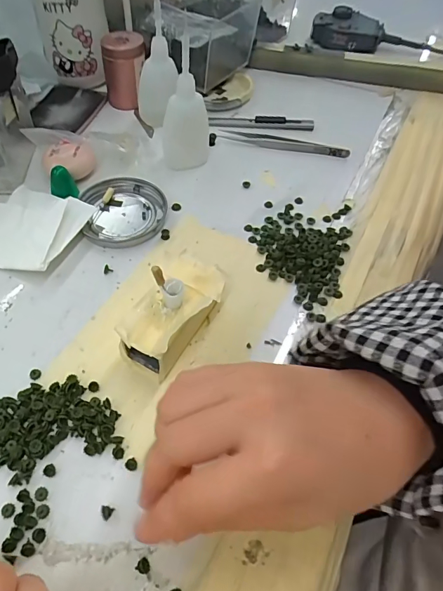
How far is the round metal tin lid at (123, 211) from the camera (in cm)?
35.8
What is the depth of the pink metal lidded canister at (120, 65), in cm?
44.4
